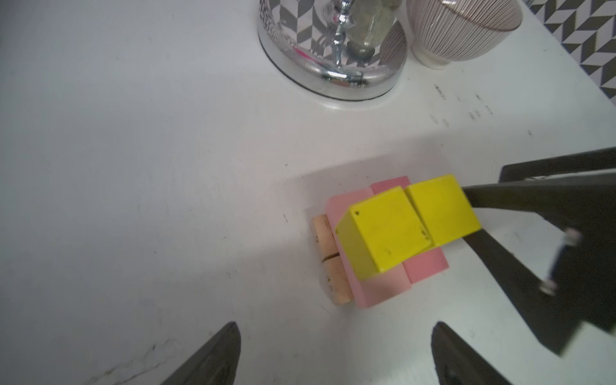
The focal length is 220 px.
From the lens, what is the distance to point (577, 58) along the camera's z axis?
39.0cm

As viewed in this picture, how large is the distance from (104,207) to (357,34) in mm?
236

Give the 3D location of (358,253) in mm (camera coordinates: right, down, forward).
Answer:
(12, 18, 99)

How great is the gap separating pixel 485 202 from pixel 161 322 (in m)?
0.179

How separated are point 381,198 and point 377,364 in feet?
0.306

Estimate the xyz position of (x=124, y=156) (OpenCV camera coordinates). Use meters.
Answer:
(-0.132, -0.032, 0.137)

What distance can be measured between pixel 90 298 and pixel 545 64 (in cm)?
54.1

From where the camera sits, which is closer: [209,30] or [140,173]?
[140,173]

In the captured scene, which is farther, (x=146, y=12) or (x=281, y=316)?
(x=146, y=12)

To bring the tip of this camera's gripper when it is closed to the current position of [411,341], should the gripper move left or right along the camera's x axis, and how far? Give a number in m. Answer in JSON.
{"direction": "right", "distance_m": 0.050}

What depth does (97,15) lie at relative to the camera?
17.2 centimetres

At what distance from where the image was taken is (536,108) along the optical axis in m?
0.267

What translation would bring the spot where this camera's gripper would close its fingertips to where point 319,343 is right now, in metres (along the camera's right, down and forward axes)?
(-0.006, 0.020, 0.029)

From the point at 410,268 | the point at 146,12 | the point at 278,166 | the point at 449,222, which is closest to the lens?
the point at 449,222

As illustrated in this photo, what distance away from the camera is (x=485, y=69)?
0.900 ft

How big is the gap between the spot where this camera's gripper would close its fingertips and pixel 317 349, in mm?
36

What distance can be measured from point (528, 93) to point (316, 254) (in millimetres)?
341

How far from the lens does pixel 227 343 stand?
8.3cm

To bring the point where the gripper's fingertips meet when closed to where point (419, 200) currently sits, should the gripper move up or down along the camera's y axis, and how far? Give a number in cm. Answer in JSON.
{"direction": "up", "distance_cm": 5.6}

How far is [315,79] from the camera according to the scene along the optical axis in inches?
7.49

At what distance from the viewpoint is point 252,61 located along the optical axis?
0.628ft

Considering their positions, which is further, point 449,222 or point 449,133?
point 449,133

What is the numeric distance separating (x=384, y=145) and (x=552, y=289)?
139 mm

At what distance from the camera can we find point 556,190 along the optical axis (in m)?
0.083

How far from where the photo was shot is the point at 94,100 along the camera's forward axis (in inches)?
5.75

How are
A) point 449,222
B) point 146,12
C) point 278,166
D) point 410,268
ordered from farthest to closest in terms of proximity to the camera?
1. point 146,12
2. point 278,166
3. point 410,268
4. point 449,222

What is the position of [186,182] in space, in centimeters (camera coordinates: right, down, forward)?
(-9.4, -1.7, 14.0)
